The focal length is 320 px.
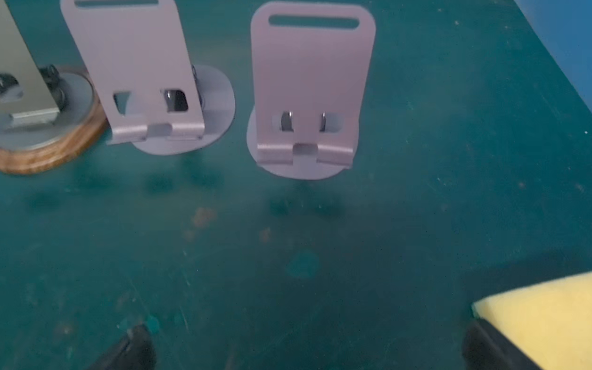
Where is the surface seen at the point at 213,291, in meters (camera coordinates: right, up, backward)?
(-0.046, -0.054, -0.182)

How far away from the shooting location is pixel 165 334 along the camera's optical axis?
0.173m

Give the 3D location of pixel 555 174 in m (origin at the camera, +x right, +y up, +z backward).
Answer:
(0.177, 0.007, -0.213)

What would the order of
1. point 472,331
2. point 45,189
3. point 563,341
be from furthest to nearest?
point 45,189, point 563,341, point 472,331

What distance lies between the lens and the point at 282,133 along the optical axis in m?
0.186

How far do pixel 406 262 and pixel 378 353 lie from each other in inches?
1.91

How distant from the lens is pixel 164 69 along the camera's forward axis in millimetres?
180

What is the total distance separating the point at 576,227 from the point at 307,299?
0.562ft

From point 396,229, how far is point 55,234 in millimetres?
208

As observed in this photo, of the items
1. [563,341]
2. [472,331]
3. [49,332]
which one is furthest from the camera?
[49,332]

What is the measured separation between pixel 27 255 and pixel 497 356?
0.771 feet

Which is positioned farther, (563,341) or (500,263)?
(500,263)

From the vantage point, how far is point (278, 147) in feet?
0.622

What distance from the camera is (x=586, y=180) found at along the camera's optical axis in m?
0.211

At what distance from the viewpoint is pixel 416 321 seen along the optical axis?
0.174 metres

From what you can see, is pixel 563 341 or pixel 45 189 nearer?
pixel 563 341

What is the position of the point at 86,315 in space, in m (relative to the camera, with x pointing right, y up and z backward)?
(-0.111, -0.064, -0.177)

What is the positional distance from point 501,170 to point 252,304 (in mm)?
182

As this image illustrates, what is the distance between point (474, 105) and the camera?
0.242 metres

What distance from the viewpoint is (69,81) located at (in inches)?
9.61

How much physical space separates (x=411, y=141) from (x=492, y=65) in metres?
0.113

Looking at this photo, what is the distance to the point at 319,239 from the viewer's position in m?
0.195

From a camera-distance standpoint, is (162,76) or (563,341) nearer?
(563,341)
